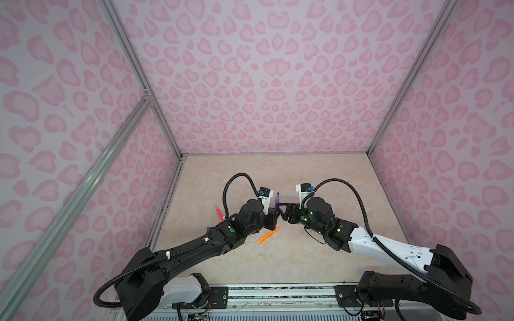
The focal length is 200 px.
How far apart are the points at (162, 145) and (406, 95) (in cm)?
126.2
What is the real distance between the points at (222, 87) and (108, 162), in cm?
56.8
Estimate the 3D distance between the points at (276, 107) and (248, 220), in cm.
65.2
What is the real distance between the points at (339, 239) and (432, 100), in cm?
71.6
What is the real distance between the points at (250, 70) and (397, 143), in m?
0.823
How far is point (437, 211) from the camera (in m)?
0.804
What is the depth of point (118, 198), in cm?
78.1
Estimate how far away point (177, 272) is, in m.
0.465
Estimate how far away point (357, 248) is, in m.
0.547
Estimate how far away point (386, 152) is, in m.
1.130
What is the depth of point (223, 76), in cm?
91.1
